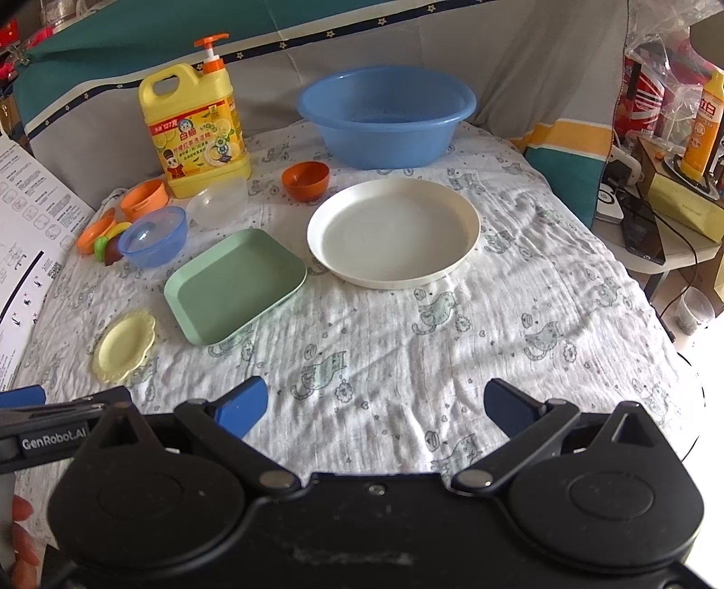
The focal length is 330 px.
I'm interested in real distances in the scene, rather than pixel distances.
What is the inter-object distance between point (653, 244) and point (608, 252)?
0.166 metres

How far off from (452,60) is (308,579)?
67.2 centimetres

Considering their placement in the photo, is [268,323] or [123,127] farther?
[123,127]

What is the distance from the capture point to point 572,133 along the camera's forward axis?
0.431 m

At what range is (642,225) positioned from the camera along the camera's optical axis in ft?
1.365

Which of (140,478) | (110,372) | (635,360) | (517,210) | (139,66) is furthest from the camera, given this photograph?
(139,66)

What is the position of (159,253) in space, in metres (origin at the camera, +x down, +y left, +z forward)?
(-0.054, 0.260, 0.344)

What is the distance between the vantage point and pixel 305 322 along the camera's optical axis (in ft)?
0.978

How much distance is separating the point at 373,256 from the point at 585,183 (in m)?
0.365

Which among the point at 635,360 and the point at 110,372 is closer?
the point at 635,360

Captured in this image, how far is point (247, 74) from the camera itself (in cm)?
50.2

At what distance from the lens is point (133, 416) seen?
66mm

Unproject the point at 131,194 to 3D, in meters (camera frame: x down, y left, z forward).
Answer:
(-0.189, 0.442, 0.471)

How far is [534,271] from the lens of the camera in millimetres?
315

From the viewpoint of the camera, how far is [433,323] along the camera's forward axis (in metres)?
0.285

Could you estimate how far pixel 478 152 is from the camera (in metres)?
0.490

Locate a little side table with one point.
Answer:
(679, 245)

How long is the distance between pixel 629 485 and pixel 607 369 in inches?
9.80
